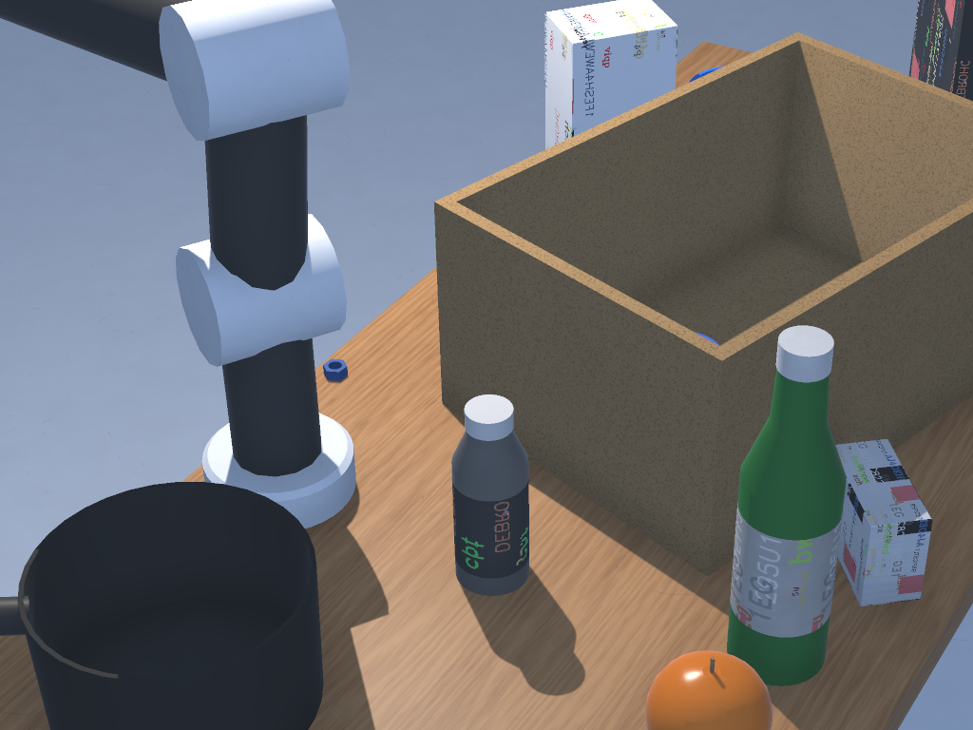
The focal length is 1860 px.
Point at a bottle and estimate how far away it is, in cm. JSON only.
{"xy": [490, 500], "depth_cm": 114.0}
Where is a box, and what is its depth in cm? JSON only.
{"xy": [882, 526], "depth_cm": 113.3}
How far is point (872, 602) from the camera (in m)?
1.169
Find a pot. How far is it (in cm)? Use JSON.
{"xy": [174, 613], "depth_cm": 117.1}
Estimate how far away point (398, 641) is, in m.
1.153
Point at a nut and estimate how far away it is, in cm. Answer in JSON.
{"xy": [335, 370], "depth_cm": 137.8}
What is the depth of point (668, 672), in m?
1.044
